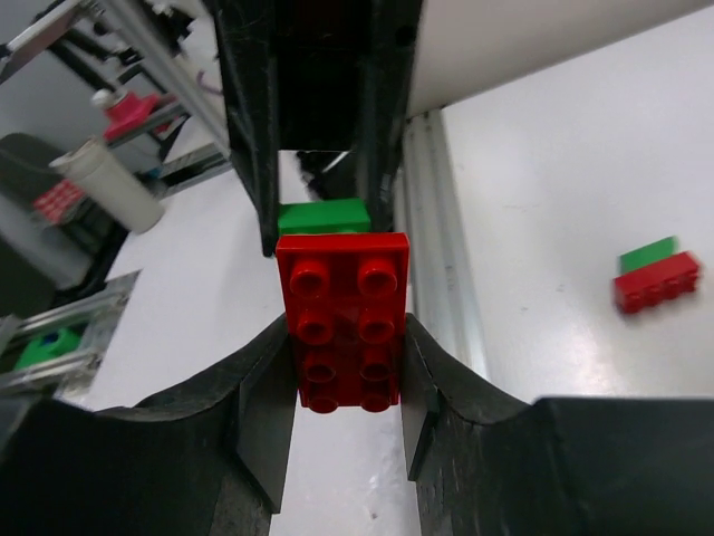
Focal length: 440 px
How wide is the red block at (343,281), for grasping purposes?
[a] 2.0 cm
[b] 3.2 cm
[b]
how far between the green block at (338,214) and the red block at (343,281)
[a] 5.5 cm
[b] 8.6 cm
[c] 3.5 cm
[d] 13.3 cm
[a]
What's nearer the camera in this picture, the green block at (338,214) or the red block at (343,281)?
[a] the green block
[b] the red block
[b]
